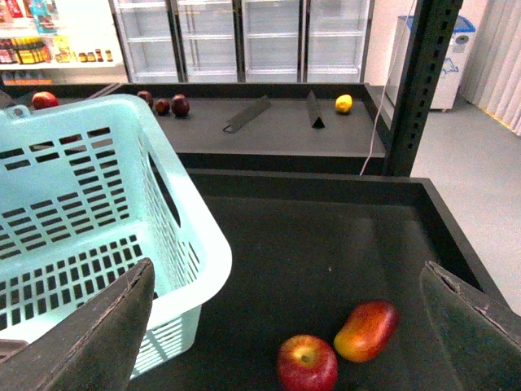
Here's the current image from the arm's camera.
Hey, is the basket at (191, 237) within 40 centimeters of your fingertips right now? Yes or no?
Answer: yes
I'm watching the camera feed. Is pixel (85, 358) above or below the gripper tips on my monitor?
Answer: below
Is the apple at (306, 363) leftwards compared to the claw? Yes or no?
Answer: no
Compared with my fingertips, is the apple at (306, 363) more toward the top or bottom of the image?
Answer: bottom
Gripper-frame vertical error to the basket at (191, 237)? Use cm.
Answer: down 8.7 centimeters
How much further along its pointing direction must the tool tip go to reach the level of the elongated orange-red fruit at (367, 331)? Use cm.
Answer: 22.9 centimeters
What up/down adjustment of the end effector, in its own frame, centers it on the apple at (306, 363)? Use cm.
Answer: down 31.7 centimeters
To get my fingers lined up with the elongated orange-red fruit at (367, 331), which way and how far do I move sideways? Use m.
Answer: right 0.143 meters
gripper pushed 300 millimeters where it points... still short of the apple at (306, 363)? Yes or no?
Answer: no
